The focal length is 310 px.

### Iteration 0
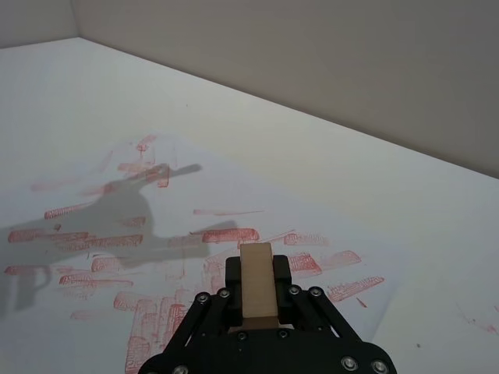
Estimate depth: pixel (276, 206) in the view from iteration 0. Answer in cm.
26.0 cm


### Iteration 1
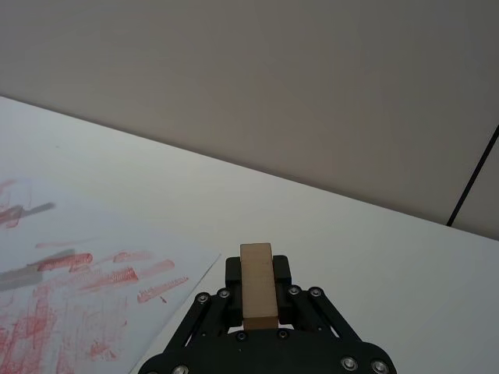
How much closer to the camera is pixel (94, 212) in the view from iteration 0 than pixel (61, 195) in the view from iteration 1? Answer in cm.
10.0 cm

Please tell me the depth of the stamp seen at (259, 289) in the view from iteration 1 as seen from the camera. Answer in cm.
14.9 cm

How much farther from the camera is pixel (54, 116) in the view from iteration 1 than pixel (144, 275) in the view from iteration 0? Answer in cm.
32.5 cm

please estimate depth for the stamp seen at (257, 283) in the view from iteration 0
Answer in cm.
15.0 cm

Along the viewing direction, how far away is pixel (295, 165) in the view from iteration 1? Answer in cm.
38.5 cm

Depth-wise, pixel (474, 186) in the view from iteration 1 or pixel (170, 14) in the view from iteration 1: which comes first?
pixel (474, 186) in the view from iteration 1

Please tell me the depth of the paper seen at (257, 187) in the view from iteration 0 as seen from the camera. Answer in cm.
27.8 cm

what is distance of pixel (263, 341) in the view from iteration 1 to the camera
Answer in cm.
10.7 cm

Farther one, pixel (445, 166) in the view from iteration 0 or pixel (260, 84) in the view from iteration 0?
pixel (260, 84) in the view from iteration 0

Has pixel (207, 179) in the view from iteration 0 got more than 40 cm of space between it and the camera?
no

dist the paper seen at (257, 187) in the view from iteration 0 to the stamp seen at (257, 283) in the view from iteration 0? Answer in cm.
13.7 cm

